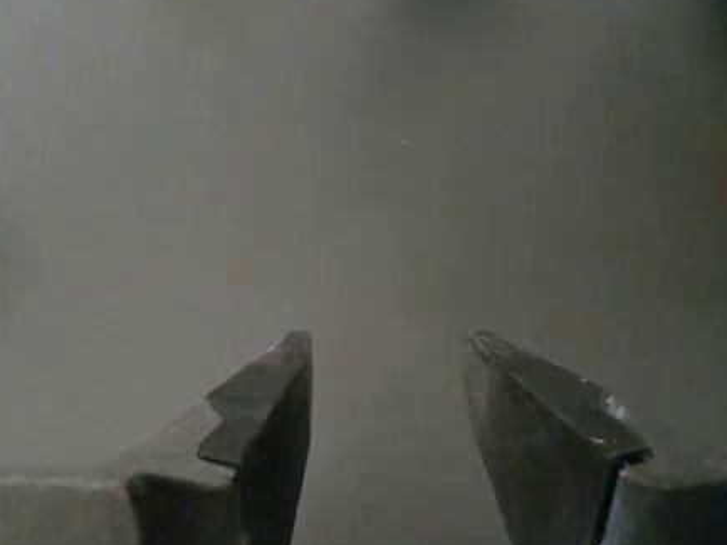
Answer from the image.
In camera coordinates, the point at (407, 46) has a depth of 311mm.
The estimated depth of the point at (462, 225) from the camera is 259mm.
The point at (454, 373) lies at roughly 226mm from the camera.
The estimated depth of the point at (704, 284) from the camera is 257mm.
